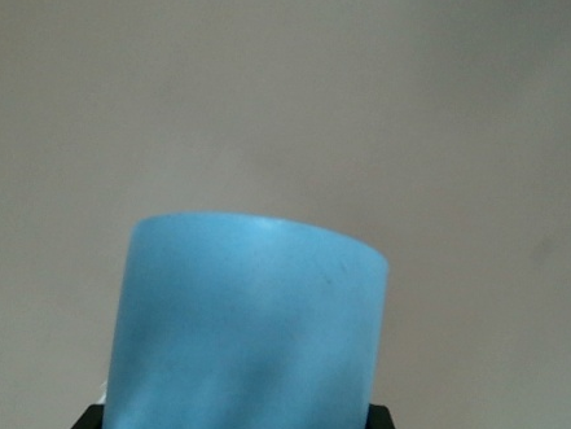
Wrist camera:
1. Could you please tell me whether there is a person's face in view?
No, there isn't.
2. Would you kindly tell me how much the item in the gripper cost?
I'm sorry, but I can't tell its price from the photo.
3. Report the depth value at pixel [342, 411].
13.5 centimetres
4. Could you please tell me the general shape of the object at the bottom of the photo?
Roughly cylindrical, slightly tapered
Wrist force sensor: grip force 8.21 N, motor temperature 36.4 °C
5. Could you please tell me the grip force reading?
The grip force reading is 8.21 N.
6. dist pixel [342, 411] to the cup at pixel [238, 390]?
3.1 centimetres
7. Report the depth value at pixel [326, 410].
13.2 centimetres
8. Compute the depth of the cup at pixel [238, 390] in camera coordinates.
12.4 centimetres
